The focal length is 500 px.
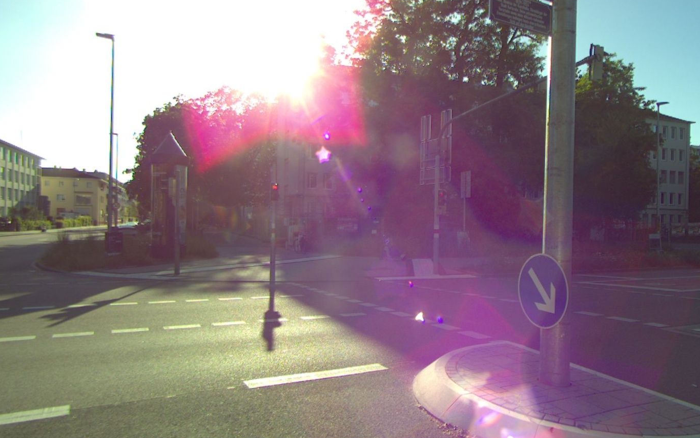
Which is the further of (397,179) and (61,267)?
(397,179)

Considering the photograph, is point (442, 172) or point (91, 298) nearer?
point (91, 298)

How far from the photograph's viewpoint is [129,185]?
41.3 meters

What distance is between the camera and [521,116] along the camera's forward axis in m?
30.7

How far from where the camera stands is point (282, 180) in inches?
2528

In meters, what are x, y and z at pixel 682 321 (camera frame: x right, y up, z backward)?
(5.14, -1.53, -7.49)

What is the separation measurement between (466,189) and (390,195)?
592 cm

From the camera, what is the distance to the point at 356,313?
875 cm

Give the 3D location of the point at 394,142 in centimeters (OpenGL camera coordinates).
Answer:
(262, 424, -2924)

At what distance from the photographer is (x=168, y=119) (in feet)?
128

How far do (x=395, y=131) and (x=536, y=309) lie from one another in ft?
85.9

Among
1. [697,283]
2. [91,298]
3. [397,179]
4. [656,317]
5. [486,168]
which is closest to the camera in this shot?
[656,317]

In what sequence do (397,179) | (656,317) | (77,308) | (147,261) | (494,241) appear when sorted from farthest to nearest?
1. (397,179)
2. (494,241)
3. (147,261)
4. (77,308)
5. (656,317)

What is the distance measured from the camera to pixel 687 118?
75006mm

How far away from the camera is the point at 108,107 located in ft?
67.0

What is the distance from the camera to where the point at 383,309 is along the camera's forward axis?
358 inches

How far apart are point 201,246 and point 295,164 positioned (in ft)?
108

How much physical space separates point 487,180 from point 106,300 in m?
21.9

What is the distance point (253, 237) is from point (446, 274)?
27.1m

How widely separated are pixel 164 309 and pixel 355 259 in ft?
43.4

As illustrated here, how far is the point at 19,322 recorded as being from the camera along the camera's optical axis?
8.05 metres

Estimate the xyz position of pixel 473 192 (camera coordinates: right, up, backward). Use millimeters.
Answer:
(6970, 1463, -28064)

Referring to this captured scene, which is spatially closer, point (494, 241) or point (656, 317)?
point (656, 317)
